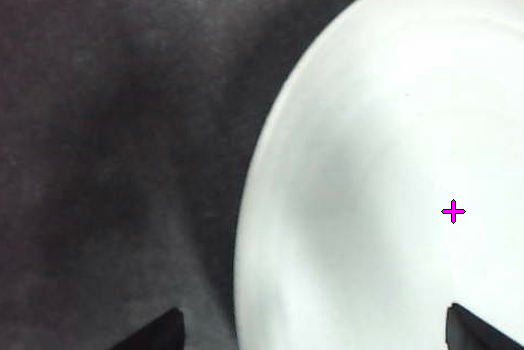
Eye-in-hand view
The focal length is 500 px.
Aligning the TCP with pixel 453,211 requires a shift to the right.
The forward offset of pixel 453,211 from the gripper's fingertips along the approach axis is 7.5 centimeters.
